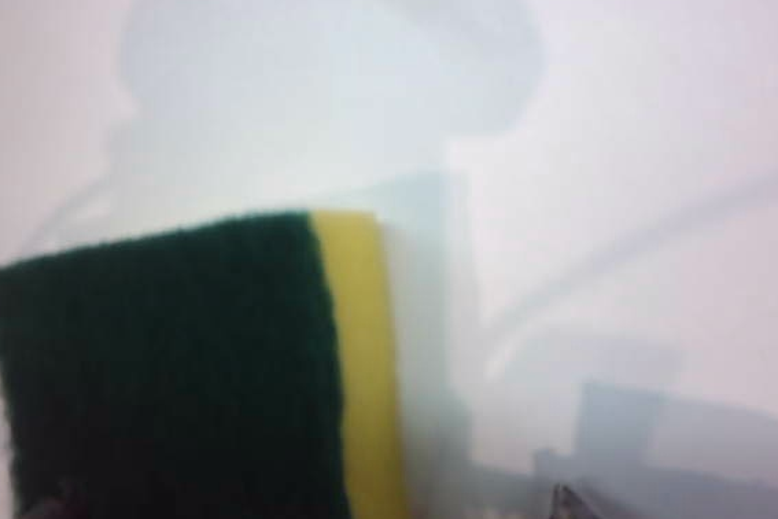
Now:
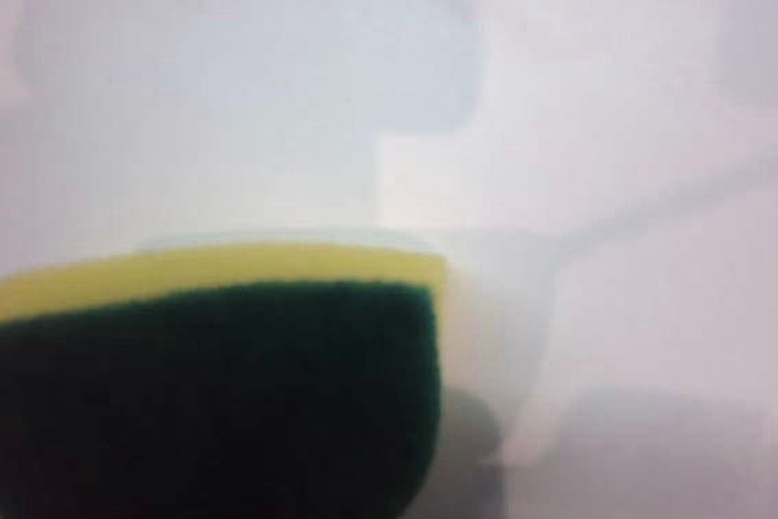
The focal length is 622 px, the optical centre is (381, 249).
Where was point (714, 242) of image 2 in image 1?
[683, 215]
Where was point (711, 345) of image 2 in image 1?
[682, 307]
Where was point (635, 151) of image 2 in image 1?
[614, 137]
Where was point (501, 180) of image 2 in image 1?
[498, 165]
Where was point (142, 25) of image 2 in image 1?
[204, 43]
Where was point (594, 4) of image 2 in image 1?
[577, 10]
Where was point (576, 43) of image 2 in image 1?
[562, 44]
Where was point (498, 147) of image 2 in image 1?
[495, 136]
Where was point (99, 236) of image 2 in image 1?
[169, 220]
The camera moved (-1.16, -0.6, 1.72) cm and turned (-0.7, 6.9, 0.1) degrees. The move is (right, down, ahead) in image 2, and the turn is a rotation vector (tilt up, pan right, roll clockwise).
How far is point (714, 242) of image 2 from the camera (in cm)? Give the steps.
Same point in image 1: (683, 215)
Lens distortion: small
Without the rotation = (683, 215) rotated by (0.7, -6.9, -0.1) degrees = (595, 209)
Disparity in x = 595 − 714 = -119 px
Pixels from centre = 595 − 381 = 214 px
Depth = (focal length × move right − pixels from centre × move ahead) ÷ disparity = (622 × (-1.16) − 214 × 1.72) ÷ (-119) = (-721.52 − 368.08) ÷ (-119) = -1089.6 ÷ (-119) = 9.2 cm
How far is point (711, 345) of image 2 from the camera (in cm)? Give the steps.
Same point in image 1: (682, 307)
Lens distortion: small
Without the rotation = (682, 307) rotated by (0.7, -6.9, -0.1) degrees = (594, 296)
Disparity in x = 594 − 711 = -117 px
Pixels from centre = 594 − 381 = 213 px
Depth = (focal length × move right − pixels from centre × move ahead) ÷ disparity = (622 × (-1.16) − 213 × 1.72) ÷ (-117) = (-721.52 − 366.36) ÷ (-117) = -1087.88 ÷ (-117) = 9.3 cm
